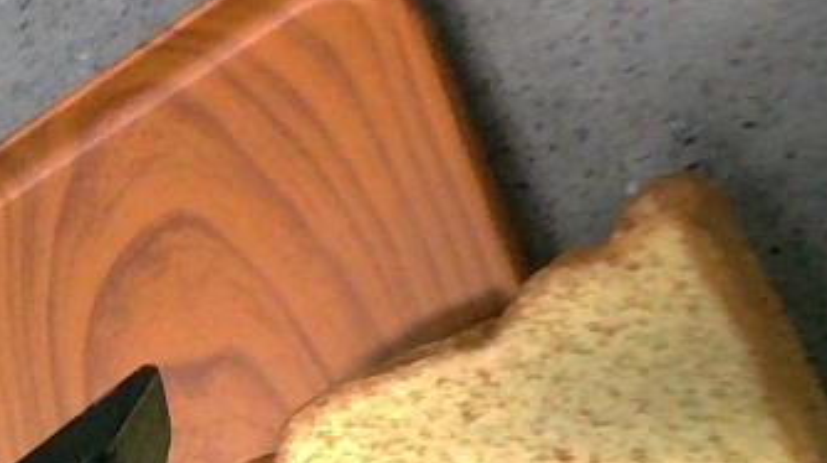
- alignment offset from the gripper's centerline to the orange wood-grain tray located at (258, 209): Left by 5.7 centimeters, then down by 5.1 centimeters.
